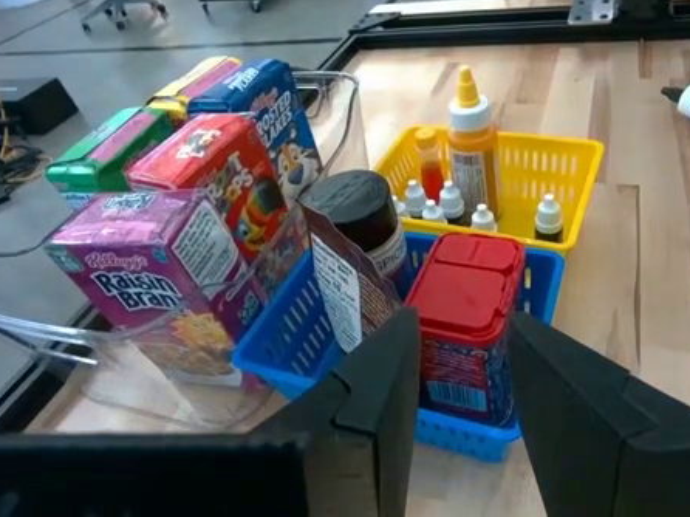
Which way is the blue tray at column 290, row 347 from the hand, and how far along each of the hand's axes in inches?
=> Left: 3 inches / down: 4 inches / forward: 6 inches
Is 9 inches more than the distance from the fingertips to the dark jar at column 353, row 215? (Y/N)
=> Y
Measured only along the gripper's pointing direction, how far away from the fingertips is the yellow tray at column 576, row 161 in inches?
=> 10 inches
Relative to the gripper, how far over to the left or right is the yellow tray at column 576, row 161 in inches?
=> Right: 4 inches
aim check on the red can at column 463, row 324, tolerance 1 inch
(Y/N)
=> N
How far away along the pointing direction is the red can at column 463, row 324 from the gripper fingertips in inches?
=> 4 inches
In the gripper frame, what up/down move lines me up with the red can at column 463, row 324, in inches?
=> Down: 2 inches
